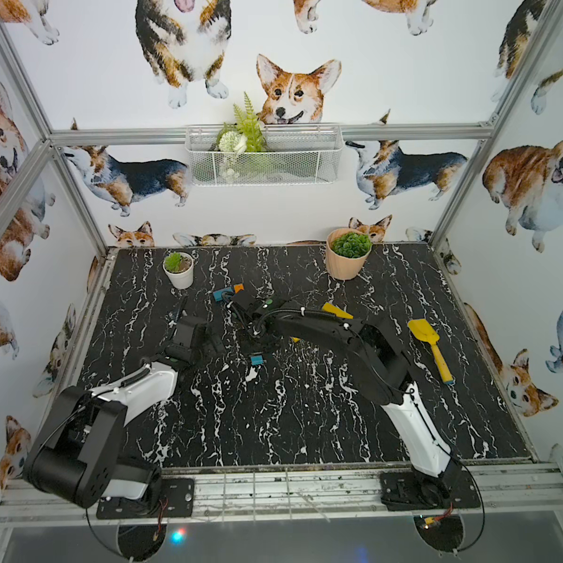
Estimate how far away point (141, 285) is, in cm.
113.8
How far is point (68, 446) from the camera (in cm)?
45.4
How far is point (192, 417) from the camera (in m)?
0.867
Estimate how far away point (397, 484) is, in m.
0.762
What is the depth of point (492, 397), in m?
0.896
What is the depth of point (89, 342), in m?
1.014
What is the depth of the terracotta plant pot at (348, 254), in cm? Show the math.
True span ~ 13.3 cm
Edge pixels: (325, 254), (370, 254)
Apparent span = 370 - 325 = 45 px
Focal length ~ 350 px
Depth = focal length * true span / apparent span = 350 * 13.3 / 45 = 103.4 cm
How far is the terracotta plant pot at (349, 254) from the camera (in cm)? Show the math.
True span ~ 16.1 cm
Edge pixels: (349, 228), (349, 279)
Apparent span = 279 - 228 = 51 px
Depth = focal length * true span / apparent span = 350 * 16.1 / 51 = 110.5 cm
